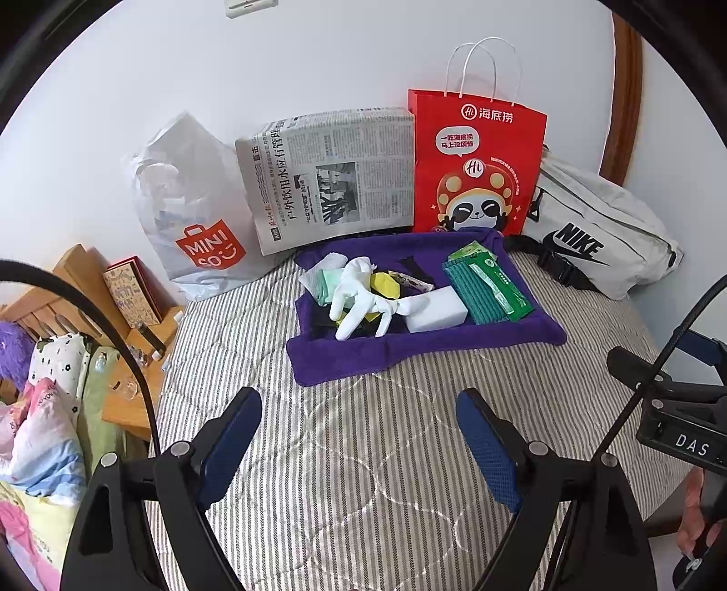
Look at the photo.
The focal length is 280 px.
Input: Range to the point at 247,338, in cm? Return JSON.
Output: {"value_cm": 40.2}
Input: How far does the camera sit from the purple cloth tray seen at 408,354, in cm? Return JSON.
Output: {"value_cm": 35.0}
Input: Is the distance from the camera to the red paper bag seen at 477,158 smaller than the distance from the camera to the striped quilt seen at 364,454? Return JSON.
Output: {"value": false}
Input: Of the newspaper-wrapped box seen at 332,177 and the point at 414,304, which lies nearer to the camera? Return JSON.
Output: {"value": "point at 414,304"}
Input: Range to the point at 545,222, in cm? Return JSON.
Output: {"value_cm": 41.4}
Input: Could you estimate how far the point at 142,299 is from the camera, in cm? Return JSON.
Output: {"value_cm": 61.8}
